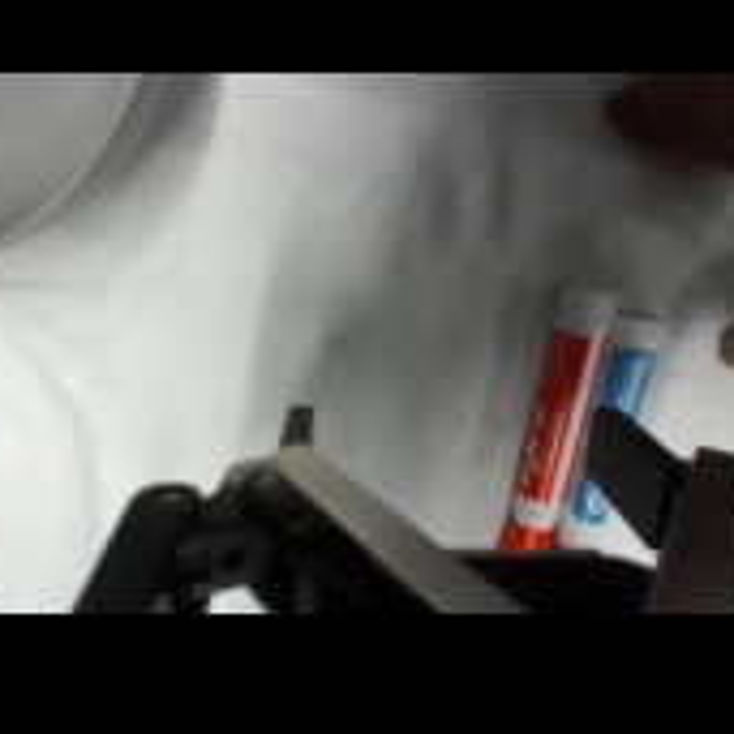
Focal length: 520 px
the surface at <122, 233> observed depth = 7.4 in.
depth to the surface at <160, 246> = 7.4 in.
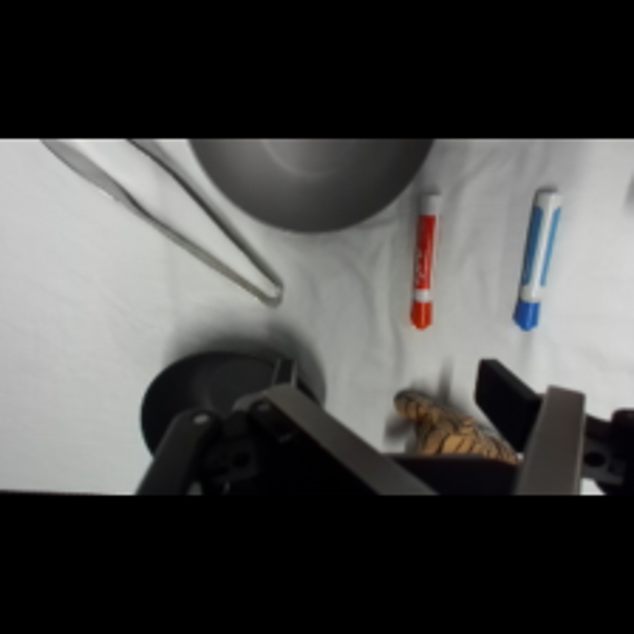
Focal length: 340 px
the surface at <618, 394> observed depth = 14.3 in.
depth to the surface at <462, 239> = 12.3 in.
